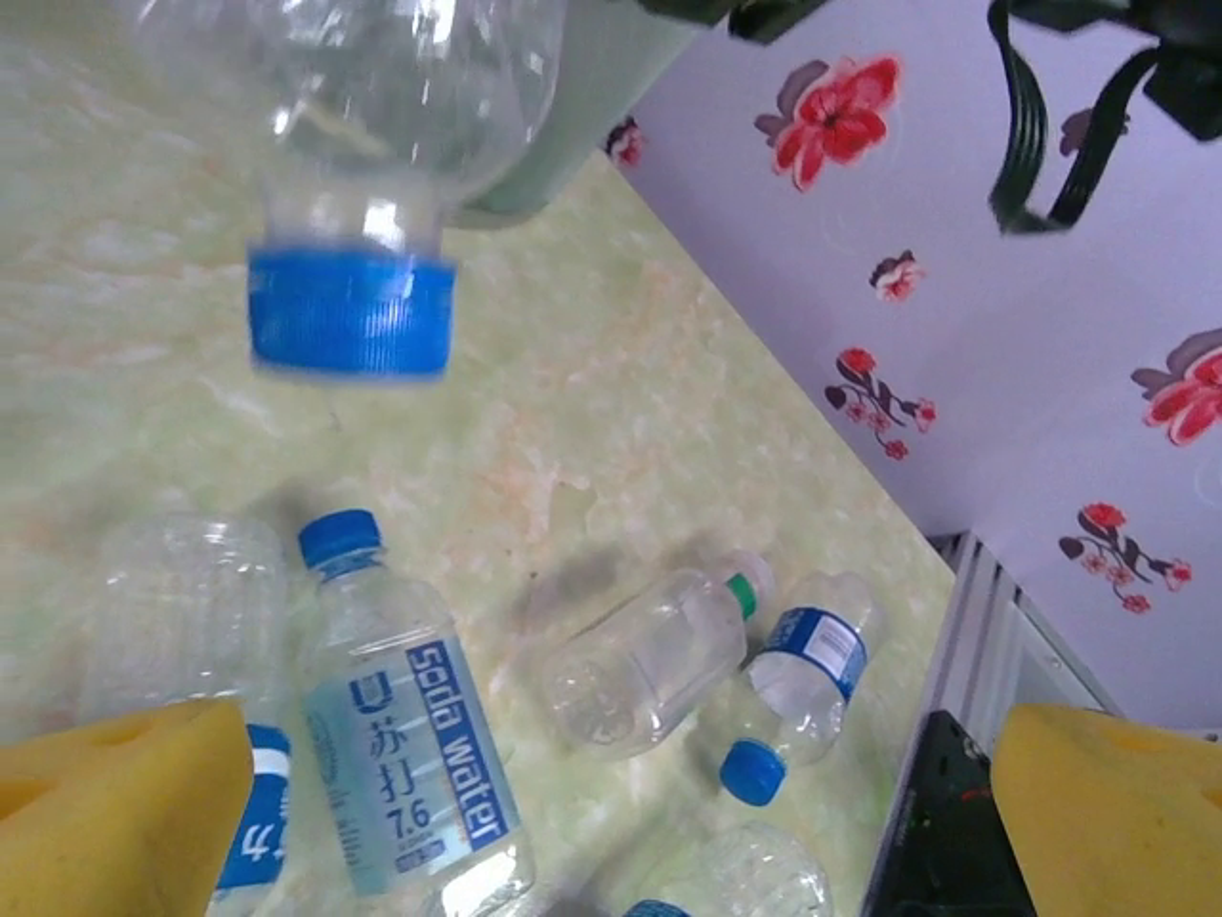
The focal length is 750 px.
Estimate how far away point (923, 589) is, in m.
0.615
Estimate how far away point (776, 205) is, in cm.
64.8
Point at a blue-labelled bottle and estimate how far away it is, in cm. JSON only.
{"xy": [413, 778], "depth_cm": 26.2}
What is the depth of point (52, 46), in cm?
37.3
